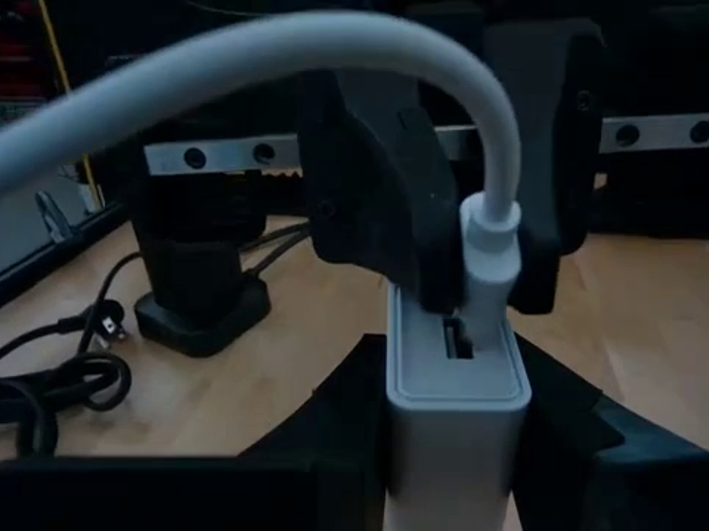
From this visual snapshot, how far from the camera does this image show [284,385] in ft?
1.02

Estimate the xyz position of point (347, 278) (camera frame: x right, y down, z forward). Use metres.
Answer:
(-0.005, 0.011, 0.422)

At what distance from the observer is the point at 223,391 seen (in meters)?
0.31

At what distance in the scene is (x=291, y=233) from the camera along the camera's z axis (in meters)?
0.49

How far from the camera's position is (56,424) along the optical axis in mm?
268

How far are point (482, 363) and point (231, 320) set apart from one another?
0.955 feet

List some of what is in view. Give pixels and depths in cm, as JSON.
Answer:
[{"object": "white charger block", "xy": [455, 375], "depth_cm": 7.7}, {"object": "USB", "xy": [489, 258], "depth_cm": 7.4}]

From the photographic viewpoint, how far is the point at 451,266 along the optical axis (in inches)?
3.23

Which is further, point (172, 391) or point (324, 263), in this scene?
point (324, 263)

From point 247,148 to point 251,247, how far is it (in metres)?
0.33

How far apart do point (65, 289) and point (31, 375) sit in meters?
0.14

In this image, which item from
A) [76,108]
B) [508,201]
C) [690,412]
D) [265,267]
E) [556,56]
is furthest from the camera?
[265,267]

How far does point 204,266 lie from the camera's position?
330 mm

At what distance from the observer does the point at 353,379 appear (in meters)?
0.08

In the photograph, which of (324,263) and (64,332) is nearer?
(64,332)

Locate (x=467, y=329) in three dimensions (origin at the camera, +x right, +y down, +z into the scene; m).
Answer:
(0.020, 0.011, 0.082)

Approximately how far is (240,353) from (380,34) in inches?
12.58

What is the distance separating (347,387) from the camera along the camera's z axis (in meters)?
0.08
